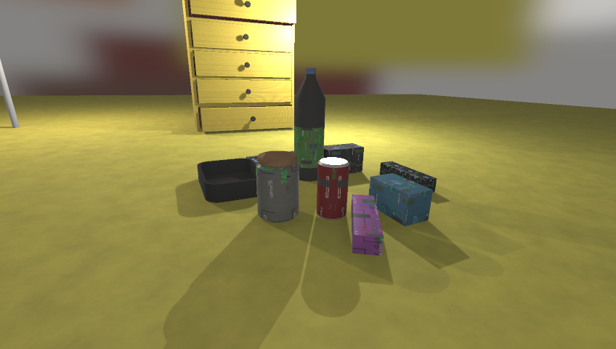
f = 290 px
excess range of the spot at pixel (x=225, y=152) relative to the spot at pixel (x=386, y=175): 47.3cm
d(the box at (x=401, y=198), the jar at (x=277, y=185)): 25.2cm
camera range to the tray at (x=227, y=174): 88.7cm
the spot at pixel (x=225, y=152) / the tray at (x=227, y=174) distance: 30.3cm
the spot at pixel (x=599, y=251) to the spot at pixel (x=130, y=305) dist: 76.6cm
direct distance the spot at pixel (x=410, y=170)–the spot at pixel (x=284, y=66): 109.4cm
